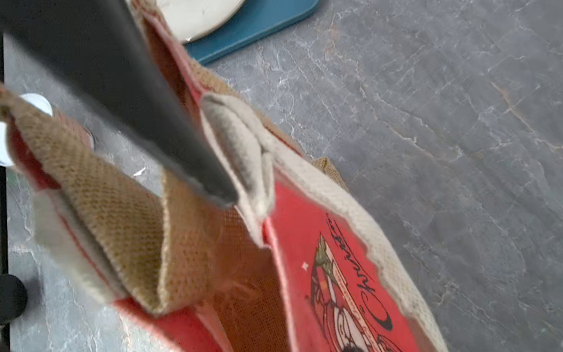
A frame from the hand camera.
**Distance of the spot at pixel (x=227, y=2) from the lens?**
391mm.

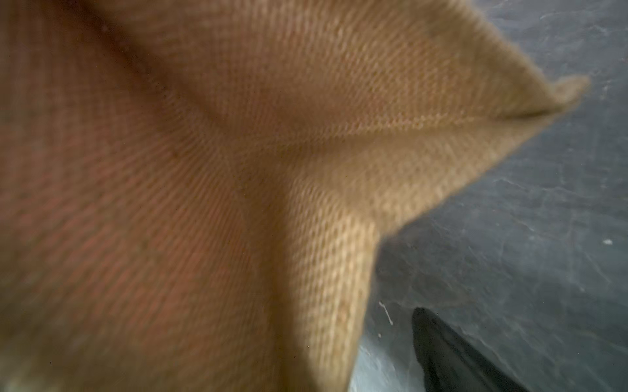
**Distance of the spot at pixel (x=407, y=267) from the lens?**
163mm.

